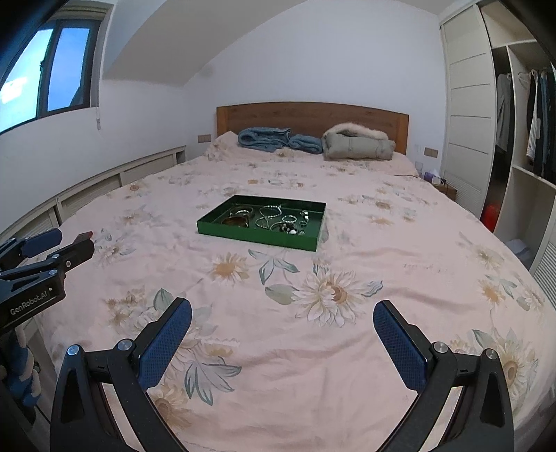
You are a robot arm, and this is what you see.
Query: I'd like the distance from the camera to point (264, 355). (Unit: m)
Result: ~0.242 m
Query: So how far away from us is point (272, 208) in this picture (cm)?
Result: ~65.8 cm
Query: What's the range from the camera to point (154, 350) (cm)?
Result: ~6.3 cm
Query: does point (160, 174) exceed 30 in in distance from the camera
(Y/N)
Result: Y
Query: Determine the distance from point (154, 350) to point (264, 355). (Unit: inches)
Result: ~8.2 in
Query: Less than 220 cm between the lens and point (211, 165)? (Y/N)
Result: Y
